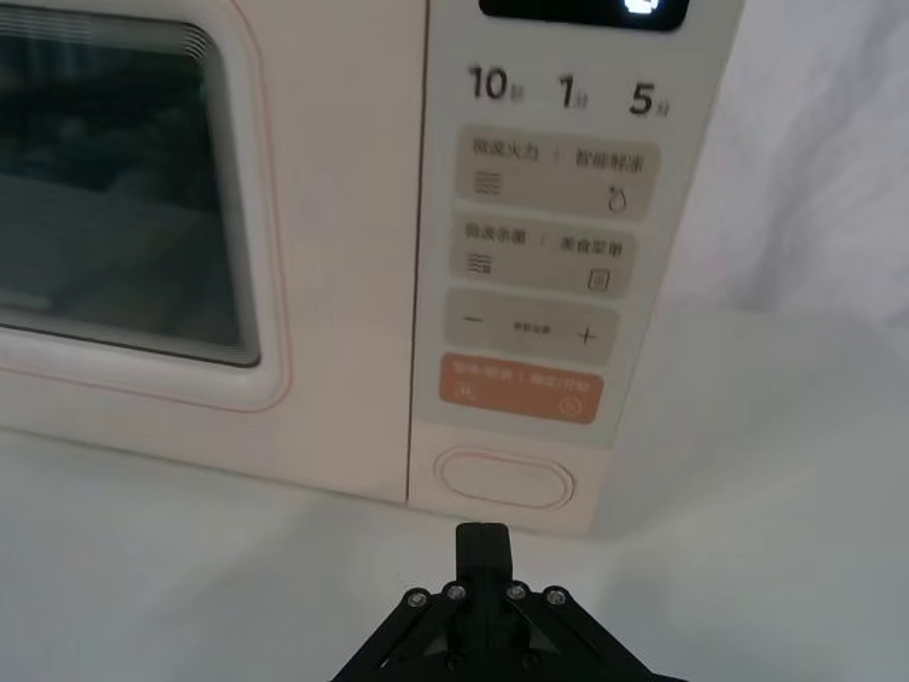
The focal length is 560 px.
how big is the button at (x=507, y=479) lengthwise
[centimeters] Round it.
About 6 centimeters
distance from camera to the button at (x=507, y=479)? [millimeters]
About 231 millimeters
